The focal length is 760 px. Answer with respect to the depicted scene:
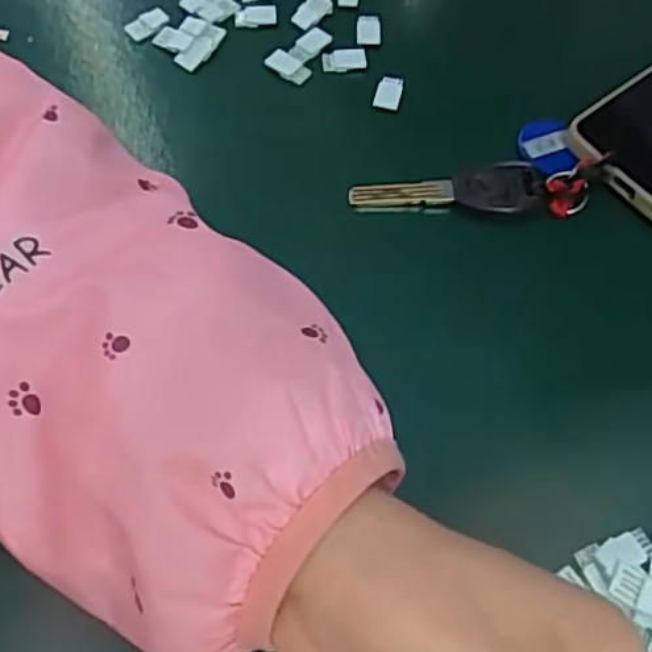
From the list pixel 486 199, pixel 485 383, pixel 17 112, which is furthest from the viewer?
pixel 485 383

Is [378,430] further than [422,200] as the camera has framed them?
No

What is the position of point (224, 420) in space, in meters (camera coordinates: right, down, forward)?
(-0.024, 0.023, 0.184)

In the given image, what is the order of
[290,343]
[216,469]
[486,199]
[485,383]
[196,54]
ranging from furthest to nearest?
1. [485,383]
2. [196,54]
3. [486,199]
4. [290,343]
5. [216,469]

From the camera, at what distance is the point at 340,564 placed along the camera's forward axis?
0.179 metres

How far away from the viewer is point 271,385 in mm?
191

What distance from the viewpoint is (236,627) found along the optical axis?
0.643 feet

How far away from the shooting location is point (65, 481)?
0.199 meters

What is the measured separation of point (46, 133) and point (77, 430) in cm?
9.8

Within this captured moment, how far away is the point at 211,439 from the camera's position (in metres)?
0.181

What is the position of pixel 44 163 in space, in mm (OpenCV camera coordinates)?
(-85, -49, 236)

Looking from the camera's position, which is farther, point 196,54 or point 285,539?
point 196,54

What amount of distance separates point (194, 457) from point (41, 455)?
0.053 metres

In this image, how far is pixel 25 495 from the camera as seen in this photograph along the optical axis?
21.2 centimetres

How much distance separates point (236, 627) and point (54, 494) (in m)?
0.059

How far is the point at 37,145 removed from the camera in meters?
0.237

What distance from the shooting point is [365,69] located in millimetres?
378

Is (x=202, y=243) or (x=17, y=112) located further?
(x=17, y=112)

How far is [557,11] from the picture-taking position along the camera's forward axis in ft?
3.049

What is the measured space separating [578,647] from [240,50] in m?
0.314

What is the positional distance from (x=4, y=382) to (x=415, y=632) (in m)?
0.125

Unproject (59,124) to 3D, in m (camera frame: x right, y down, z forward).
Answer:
(-0.082, -0.062, 0.240)

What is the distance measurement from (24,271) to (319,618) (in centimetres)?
12.0
